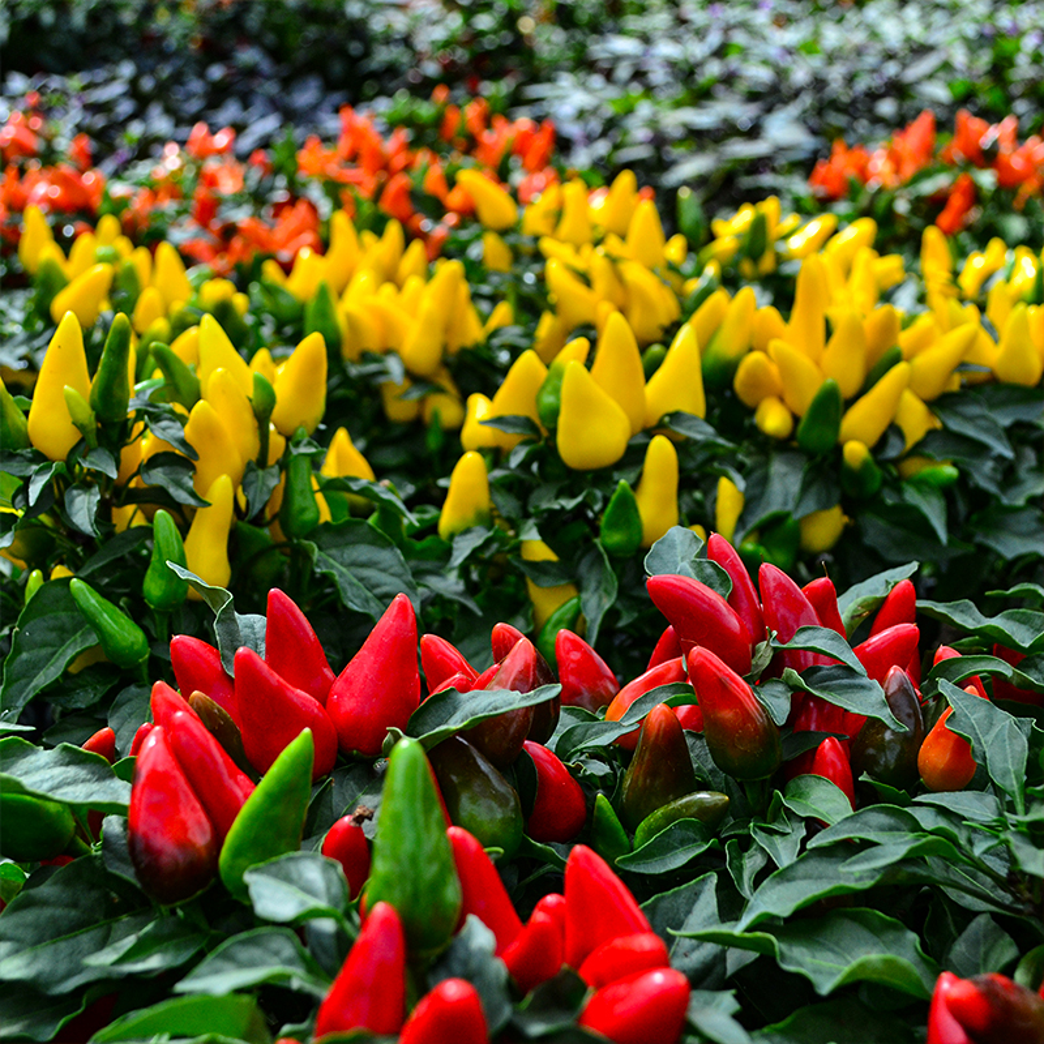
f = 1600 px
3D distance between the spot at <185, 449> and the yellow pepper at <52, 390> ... 4.4 cm.
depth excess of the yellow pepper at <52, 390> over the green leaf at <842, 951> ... 15.0 cm.
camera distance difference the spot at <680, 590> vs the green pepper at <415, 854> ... 7.7 cm.
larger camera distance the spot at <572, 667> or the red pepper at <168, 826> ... The spot at <572, 667>.
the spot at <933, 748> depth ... 37.7 cm.
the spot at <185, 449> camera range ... 49.7 cm.
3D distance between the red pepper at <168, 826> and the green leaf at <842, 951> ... 14.1 cm.
